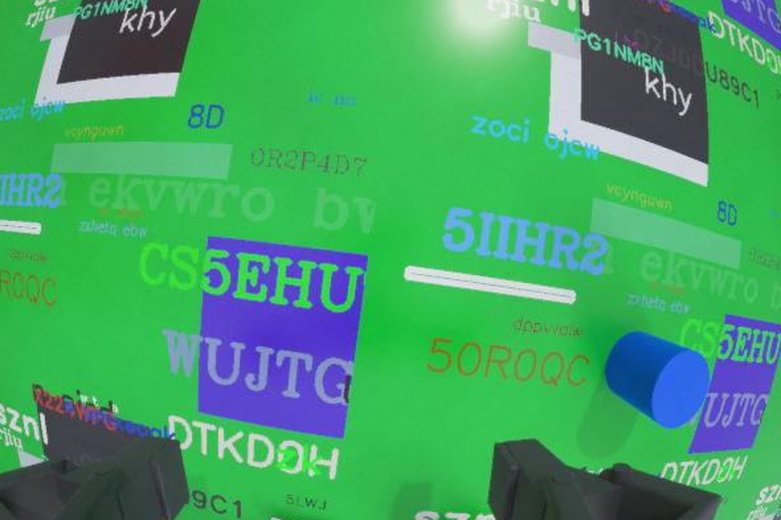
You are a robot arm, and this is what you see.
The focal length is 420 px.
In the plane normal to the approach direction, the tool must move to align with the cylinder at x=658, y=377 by 112 millimetres to the right and 18 millimetres up.
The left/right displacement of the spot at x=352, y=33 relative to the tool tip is 3 millimetres to the right.
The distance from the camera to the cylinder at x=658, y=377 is 119 millimetres.
